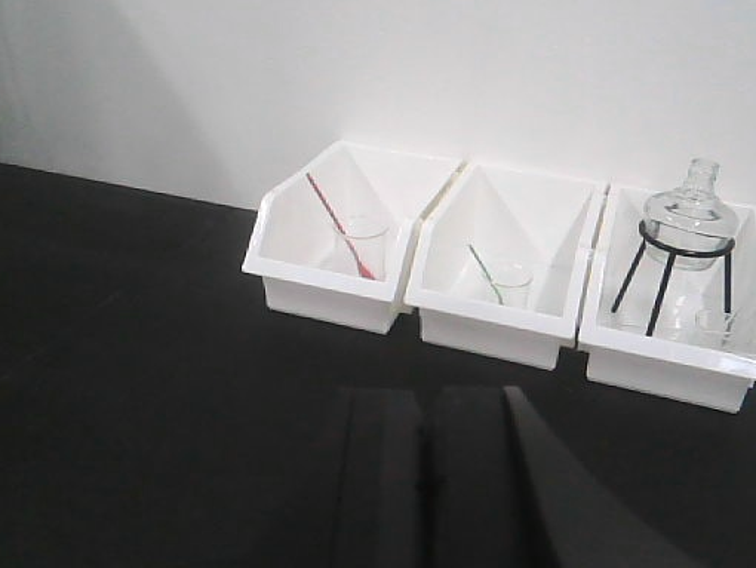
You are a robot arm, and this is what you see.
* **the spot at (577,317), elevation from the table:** 2.6 inches
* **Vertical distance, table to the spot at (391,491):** 12.7 inches
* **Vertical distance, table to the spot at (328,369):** 0.0 inches
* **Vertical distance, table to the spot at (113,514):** 0.0 inches
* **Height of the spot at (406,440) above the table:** 12.6 inches
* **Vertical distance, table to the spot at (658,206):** 5.8 inches
